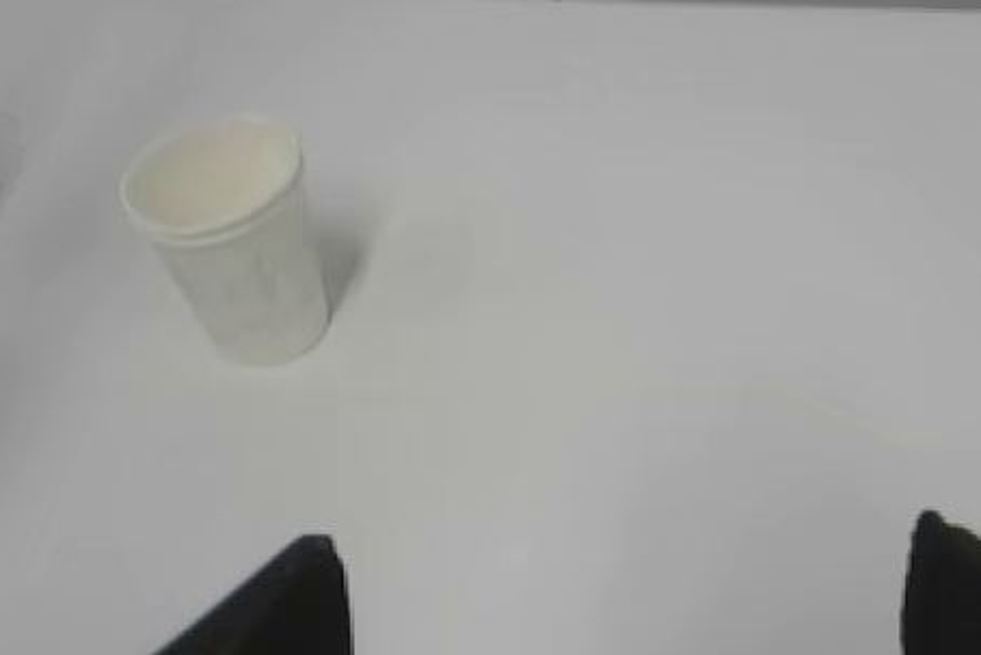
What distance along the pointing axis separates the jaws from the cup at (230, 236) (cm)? Approximately 31.5 centimetres.
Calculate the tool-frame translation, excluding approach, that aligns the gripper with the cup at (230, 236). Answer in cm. It's 15.2 centimetres left and 5.2 centimetres down in the gripper's frame.
